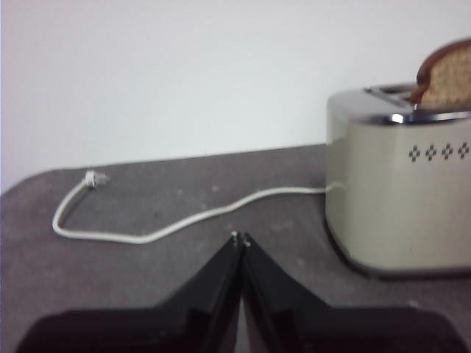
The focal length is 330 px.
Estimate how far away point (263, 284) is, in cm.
9.0
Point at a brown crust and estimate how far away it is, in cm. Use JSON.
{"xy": [425, 68], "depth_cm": 29.1}
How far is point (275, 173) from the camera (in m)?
0.637
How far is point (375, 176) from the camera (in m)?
0.301
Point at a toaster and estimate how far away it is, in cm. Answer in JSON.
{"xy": [398, 195], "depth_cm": 29.9}
